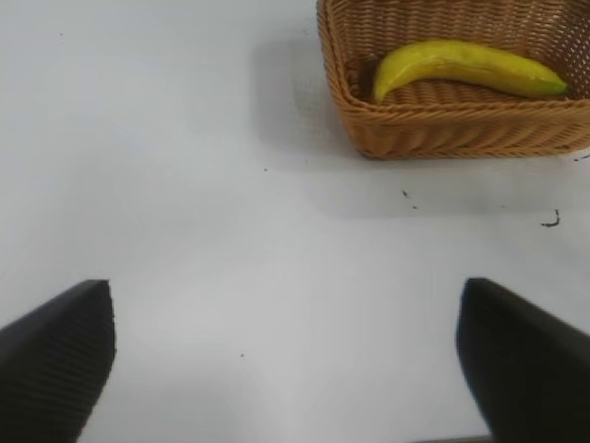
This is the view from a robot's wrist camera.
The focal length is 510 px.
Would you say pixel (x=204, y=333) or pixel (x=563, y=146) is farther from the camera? Pixel (x=563, y=146).
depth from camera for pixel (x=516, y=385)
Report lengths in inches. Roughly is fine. 4 inches.
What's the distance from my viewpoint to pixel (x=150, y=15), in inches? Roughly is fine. 24 inches.
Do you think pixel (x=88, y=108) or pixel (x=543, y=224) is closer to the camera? Pixel (x=543, y=224).
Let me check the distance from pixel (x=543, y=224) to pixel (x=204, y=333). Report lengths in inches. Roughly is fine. 12 inches.
